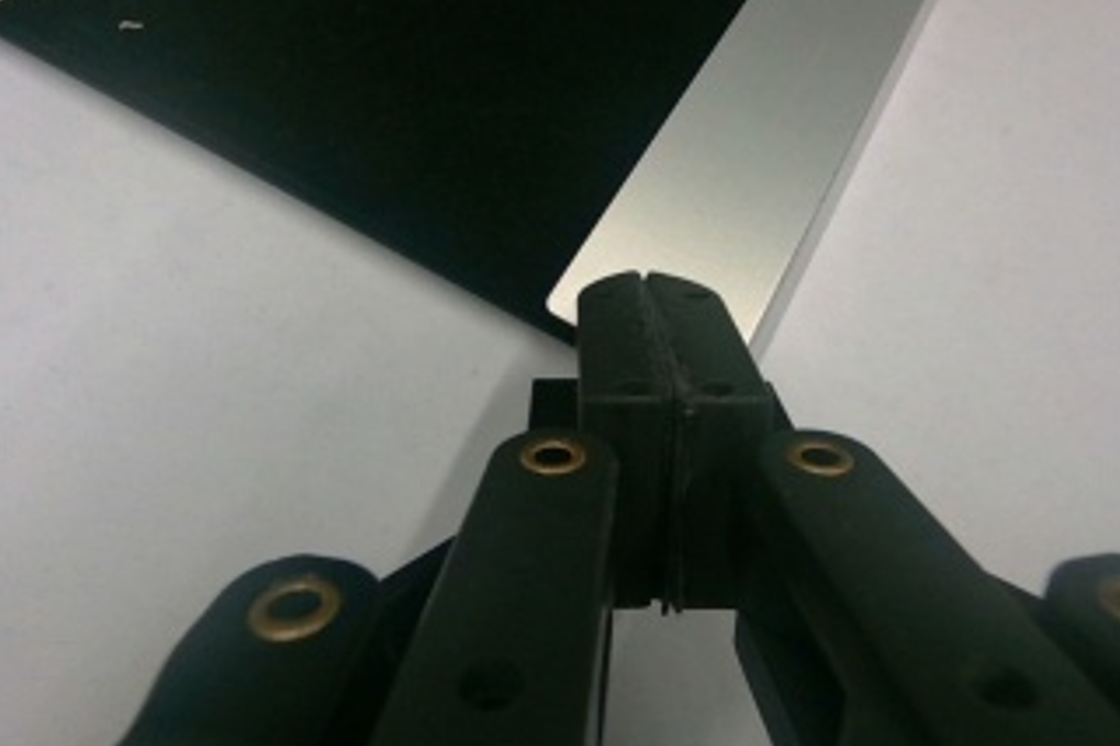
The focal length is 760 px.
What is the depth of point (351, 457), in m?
0.10
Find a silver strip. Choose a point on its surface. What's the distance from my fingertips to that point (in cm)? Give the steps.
Where the fingertips would meet: at (628, 342), depth ≈ 10.8 cm
Silver strip: at (715, 215), depth ≈ 12.8 cm
Ahead = object depth − fingertip depth = 12.8 − 10.8 = 2.0 cm
Right of the fingertips ≈ 1.6 cm
Down from the fingertips ≈ -2.2 cm
Straight-line distance = √(ahead² + right² + down²) = √(2.0² + 1.6² + (-2.2)²) = 3.4 cm
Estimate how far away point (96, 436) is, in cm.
10.1
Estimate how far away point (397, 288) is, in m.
0.12
